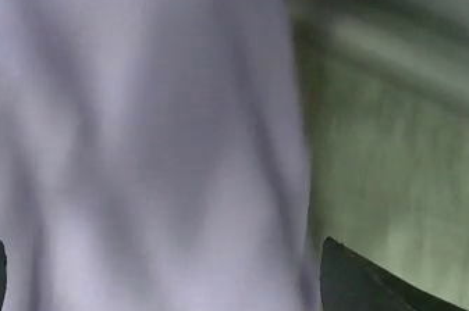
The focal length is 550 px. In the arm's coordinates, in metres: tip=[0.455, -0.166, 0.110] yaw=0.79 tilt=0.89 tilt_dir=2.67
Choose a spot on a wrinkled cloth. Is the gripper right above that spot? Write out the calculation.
Wrinkled cloth: at (43, 65)
Where the gripper would land: (218, 234)
Offset right in the picture ≈ -0.055 m
Offset up in the picture ≈ 0.060 m
Picture right, in the arm's axes = (cos(yaw), sin(yaw)) = (cos(0.79), sin(0.79)) = (0.704, 0.710)
Picture up, in the arm's axes = (-sin(yaw), cos(yaw)) = (-0.710, 0.704)
Move = offset right · picture right + offset up · picture up = -0.055 · (0.704, 0.710) + 0.060 · (-0.710, 0.704) = (-0.081, 0.003) m
Target = tip + move = (0.455, -0.166) + (-0.081, 0.003) = (0.374, -0.163) m
Length of the move = √((-0.081)² + 0.003²) = 0.081 m
Lined up (within 0.02 m)? 0.081 ≥ 0.02, so no
